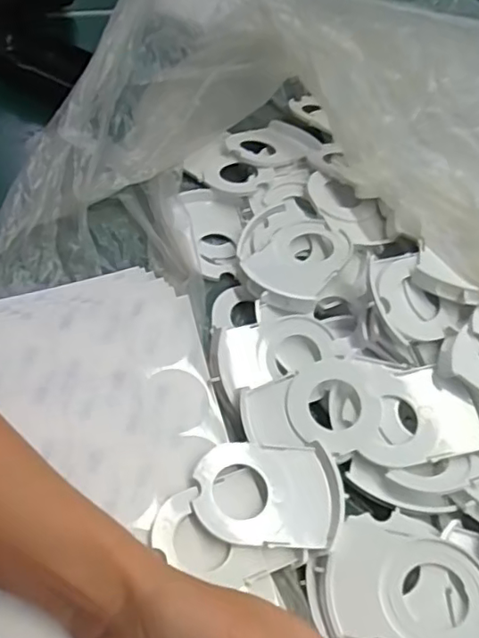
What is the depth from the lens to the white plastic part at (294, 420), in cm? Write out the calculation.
Edges: (240, 405), (380, 405)
Physical span across the line of sight ≈ 8.2 cm
Apparent span = 380 - 240 = 140 px
Focal length ≈ 590 px
Distance from the camera = focal length · physical span / apparent span = 590 · 8.2 / 140 = 34.6 cm
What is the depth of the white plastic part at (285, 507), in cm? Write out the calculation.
Edges: (192, 500), (343, 499)
Physical span across the line of sight ≈ 8.2 cm
Apparent span = √((343 - 192)² + (500 - 499)²) = 151 px
Distance from the camera = focal length · physical span / apparent span = 590 · 8.2 / 151 = 32.0 cm
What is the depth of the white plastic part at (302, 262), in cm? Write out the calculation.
Edges: (246, 226), (328, 284)
Physical span across the line of sight ≈ 6.9 cm
Apparent span = √((328 - 246)² + (284 - 226)²) = 100 px
Distance from the camera = focal length · physical span / apparent span = 590 · 6.9 / 100 = 40.7 cm
